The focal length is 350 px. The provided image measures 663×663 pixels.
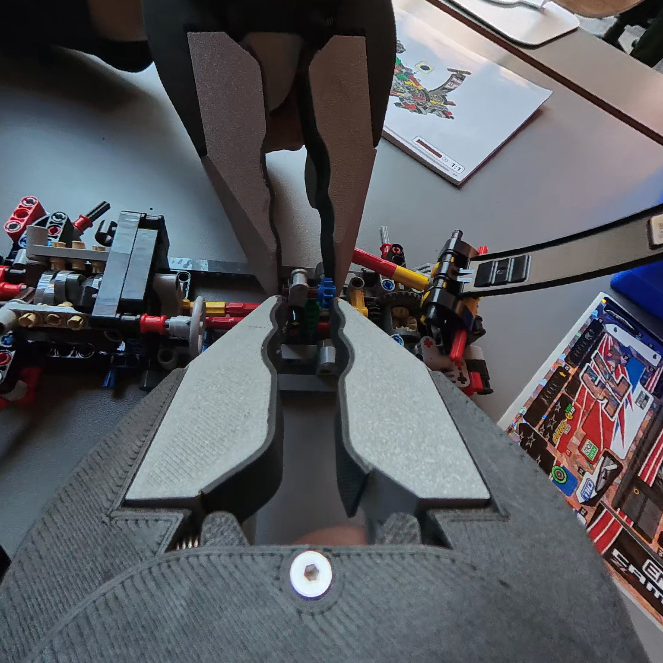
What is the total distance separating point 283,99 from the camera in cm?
16.5

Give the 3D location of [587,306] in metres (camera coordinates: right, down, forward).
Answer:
(0.170, -0.016, 0.246)

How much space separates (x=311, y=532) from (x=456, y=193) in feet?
0.82

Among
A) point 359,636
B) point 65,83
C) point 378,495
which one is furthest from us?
point 65,83

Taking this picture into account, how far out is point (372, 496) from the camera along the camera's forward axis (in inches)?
2.77

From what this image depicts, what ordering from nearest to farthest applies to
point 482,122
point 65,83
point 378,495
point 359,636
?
point 359,636, point 378,495, point 65,83, point 482,122

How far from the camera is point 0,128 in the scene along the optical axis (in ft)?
0.67

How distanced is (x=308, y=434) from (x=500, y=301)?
0.499 feet

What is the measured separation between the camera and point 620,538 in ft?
0.58

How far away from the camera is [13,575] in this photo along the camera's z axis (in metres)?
0.05

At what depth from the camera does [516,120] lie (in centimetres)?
33.3

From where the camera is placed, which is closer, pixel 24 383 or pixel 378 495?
pixel 378 495

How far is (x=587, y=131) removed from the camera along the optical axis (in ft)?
1.18

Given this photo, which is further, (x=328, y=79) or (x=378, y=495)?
(x=328, y=79)

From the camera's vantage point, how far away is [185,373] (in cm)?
9.1

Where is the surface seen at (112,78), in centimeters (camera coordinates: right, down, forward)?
(-16.2, -18.4, 24.6)

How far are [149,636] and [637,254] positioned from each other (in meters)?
0.15

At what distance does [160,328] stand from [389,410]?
0.09 metres

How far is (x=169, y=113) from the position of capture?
0.798ft

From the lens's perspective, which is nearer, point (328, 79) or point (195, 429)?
point (195, 429)

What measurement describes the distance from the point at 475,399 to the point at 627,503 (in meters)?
0.09

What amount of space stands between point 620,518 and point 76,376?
10.61 inches

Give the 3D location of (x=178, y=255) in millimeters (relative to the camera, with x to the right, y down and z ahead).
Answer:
(-88, -43, 192)
